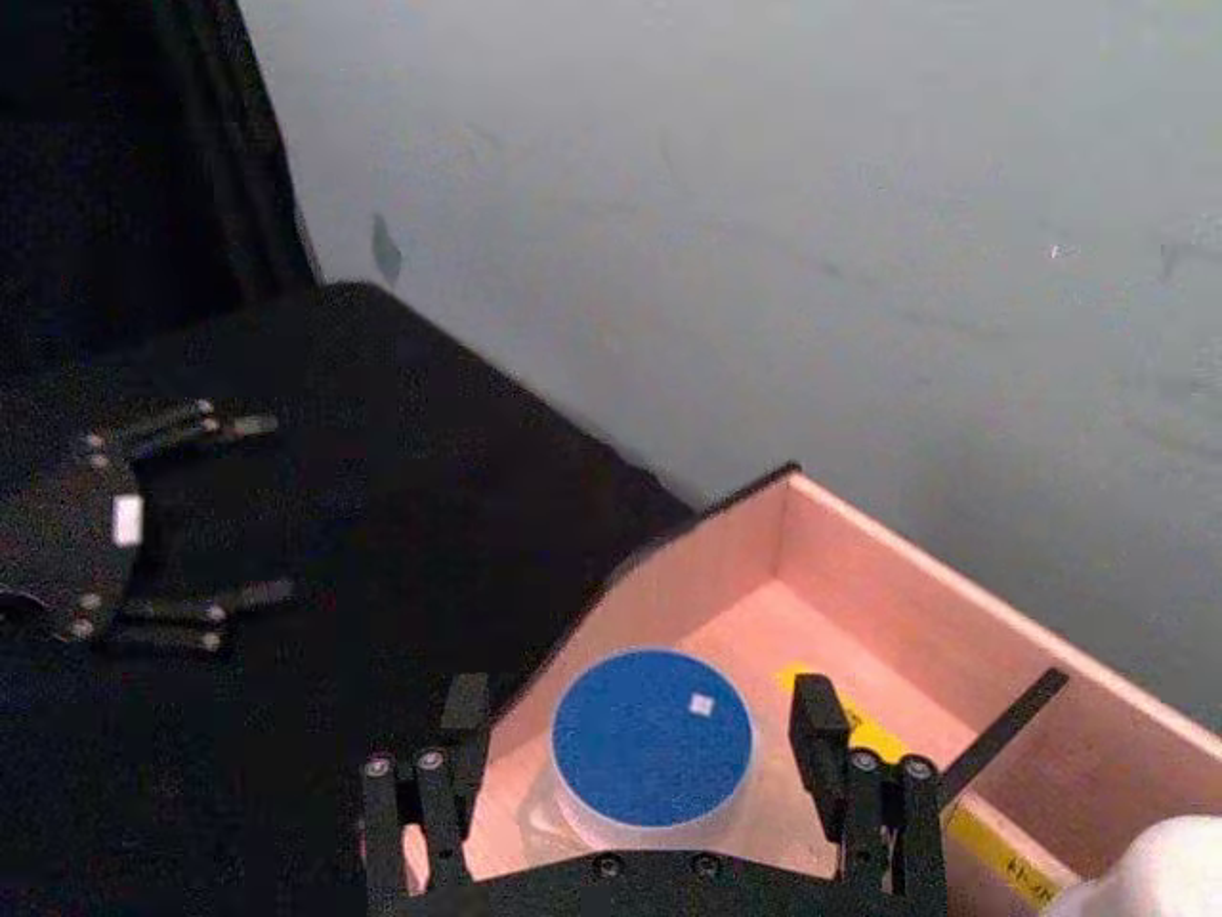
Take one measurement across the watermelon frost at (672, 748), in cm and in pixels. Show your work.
Physical size ≈ 5.1 cm
Edge pixels: (552, 748), (751, 748)
Size in pixels = 751 − 552 = 199 px
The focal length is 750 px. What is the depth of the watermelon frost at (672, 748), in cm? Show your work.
Depth = focal length × physical size ÷ size in pixels = 750 × 5.1 ÷ 199 = 19.2 cm
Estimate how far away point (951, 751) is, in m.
0.247
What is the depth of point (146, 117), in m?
0.737
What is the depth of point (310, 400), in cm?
59.2
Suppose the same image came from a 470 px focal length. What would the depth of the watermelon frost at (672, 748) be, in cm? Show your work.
Depth = focal length × physical size ÷ size in pixels = 470 × 5.1 ÷ 199 = 12.0 cm
